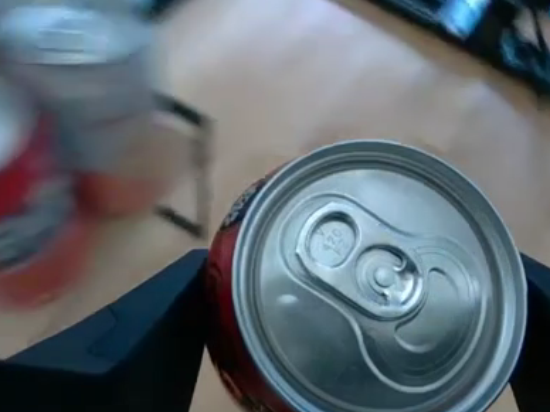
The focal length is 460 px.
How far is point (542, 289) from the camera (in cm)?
8.1
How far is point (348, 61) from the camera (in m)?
0.592
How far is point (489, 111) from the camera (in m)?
0.593
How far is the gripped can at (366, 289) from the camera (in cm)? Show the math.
True span ~ 5.9 cm
Edge pixels: (206, 289), (525, 289)
Span in the image = 525 - 206 = 319 px
Distance = focal length * true span / span in the image = 460 * 5.9 / 319 = 8.5 cm
